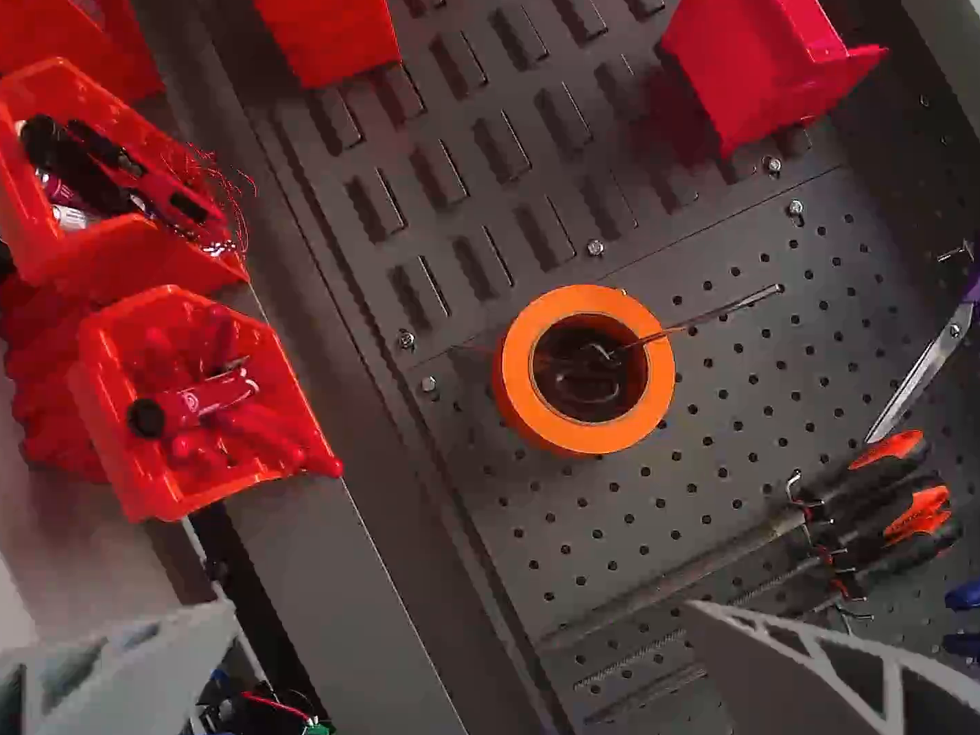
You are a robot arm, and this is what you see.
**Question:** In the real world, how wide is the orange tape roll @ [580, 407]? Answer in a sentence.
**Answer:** It's about 12.3 cm across.

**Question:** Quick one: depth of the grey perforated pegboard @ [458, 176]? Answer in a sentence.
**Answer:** It's roughly 48.0 cm from the lens.

